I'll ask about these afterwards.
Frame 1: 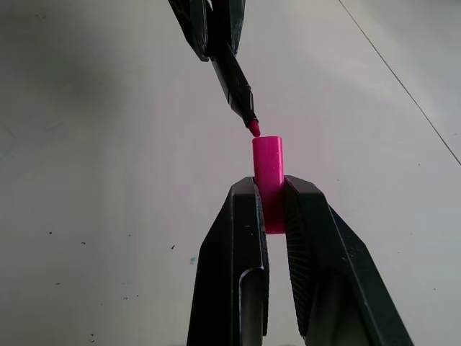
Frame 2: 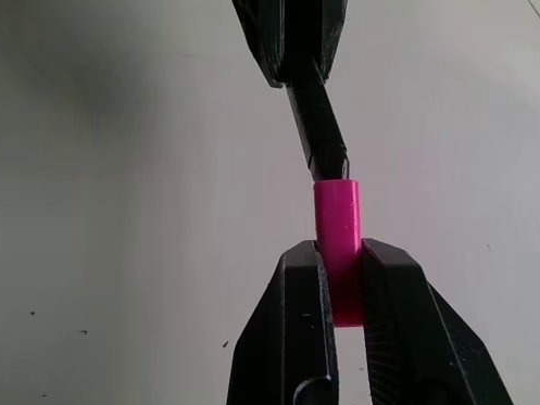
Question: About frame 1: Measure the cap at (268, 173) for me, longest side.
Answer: 33mm.

